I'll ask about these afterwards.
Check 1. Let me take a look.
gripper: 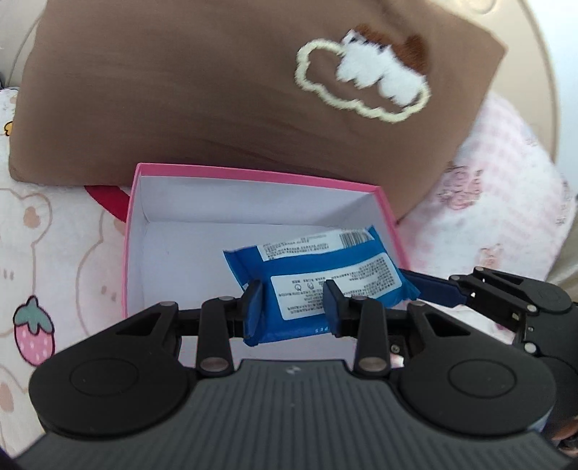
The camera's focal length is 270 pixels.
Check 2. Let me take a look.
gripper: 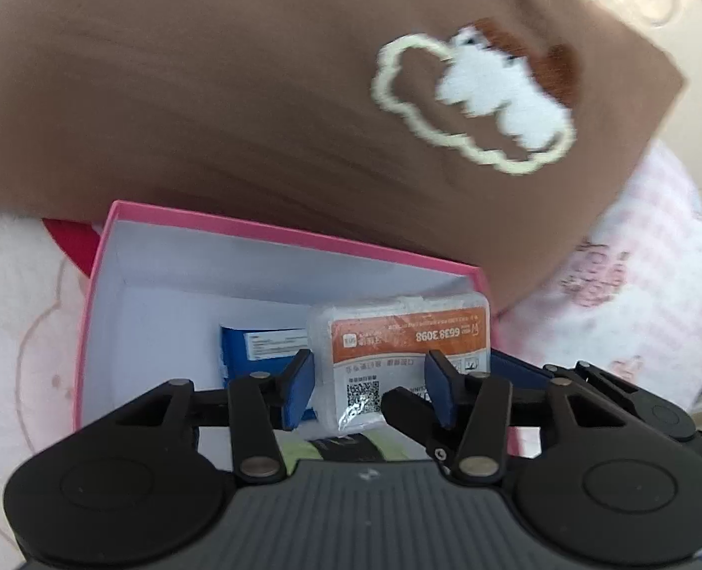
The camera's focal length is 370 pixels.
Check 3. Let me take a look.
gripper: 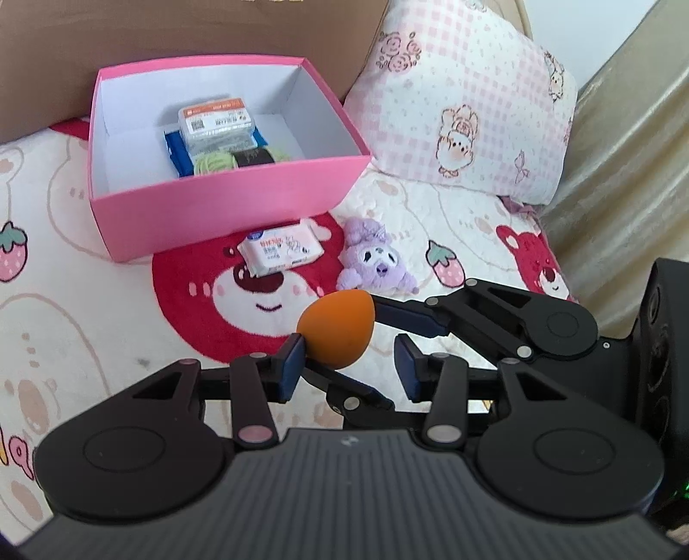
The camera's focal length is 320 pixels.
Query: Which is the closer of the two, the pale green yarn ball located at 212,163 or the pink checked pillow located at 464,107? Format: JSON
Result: {"estimate": "pale green yarn ball"}
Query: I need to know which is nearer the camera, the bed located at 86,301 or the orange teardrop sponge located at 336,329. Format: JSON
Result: {"estimate": "orange teardrop sponge"}
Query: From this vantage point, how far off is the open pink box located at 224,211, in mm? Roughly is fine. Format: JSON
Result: {"estimate_mm": 291}
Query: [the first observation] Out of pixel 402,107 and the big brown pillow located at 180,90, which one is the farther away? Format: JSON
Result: {"estimate": "pixel 402,107"}
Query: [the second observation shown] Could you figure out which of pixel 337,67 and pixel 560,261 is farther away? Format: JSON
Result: {"estimate": "pixel 560,261"}
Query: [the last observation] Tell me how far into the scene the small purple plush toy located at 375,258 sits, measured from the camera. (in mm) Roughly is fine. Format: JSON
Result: {"estimate_mm": 372}
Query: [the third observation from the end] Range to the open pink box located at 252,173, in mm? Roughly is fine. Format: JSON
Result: {"estimate_mm": 266}
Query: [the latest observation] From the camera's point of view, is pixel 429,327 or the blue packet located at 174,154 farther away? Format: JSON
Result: {"estimate": "blue packet located at 174,154"}
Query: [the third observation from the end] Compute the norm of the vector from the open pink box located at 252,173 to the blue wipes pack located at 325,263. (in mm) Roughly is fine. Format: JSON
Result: {"estimate_mm": 143}
